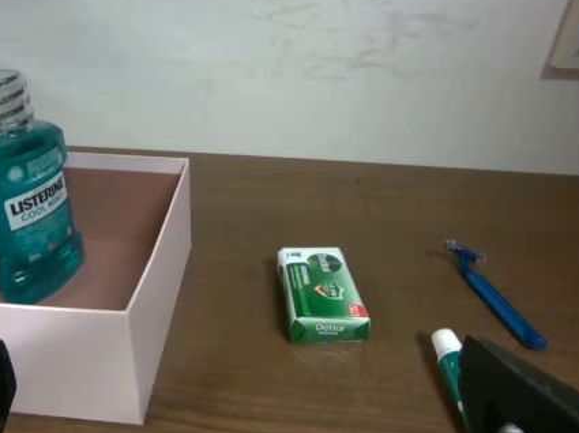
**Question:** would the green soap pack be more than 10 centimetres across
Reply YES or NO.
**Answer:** NO

